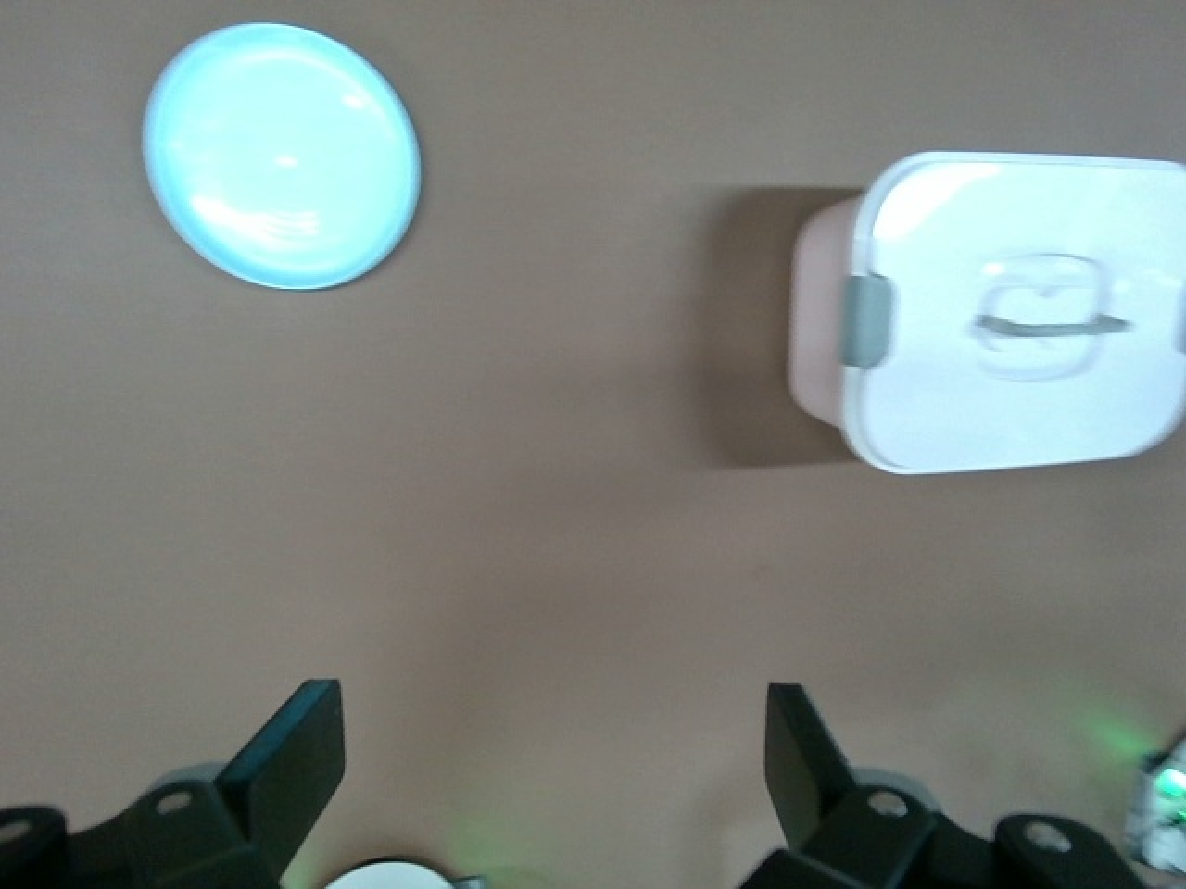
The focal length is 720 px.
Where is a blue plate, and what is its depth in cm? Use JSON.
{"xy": [282, 152], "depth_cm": 54.0}
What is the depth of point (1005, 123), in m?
0.68
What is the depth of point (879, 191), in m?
0.51
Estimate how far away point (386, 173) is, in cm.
55.6
